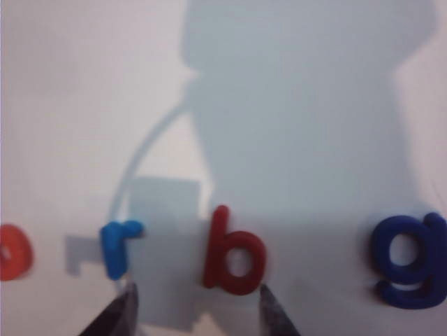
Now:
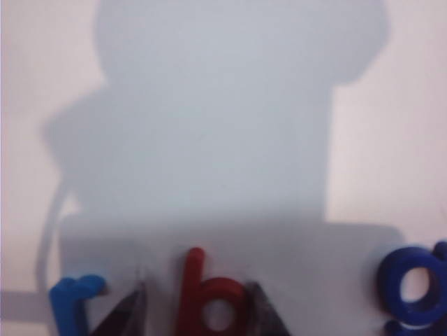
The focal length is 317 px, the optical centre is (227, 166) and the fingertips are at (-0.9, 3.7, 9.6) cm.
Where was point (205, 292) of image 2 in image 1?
[228, 242]
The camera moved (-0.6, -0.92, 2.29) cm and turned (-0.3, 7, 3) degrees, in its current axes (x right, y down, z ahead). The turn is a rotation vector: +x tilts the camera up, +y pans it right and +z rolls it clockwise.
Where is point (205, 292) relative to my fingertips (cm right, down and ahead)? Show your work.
In image 1: (228, 242)
Lens distortion: small
Corrected for the turn = (228, 242) rotated by (0.3, -7, -3) degrees = (193, 242)
Shift in y = 242 - 292 = -50 px
Pixels from centre = 242 - 166 = 76 px
Depth = (focal length · move down - pixels from centre · move ahead) / shift = (317 · (-0.92) - 76 · 2.29) / (-50) = (-291.64 - 174.04) / (-50) = -465.68 / (-50) = 9.3 cm
Right of the camera = (x - centre x) · depth / focal length = (205 - 227) · 9.3 / 317 = -0.6 cm
Down from the camera = (y - centre y) · depth / focal length = (292 - 166) · 9.3 / 317 = 3.7 cm
Offset = (right, down, depth) - fingertips = (-0.6, 3.7, 9.3) - (-0.9, 3.7, 9.6) = (0.3, 0.0, -0.3) cm
Between the fingers? yes
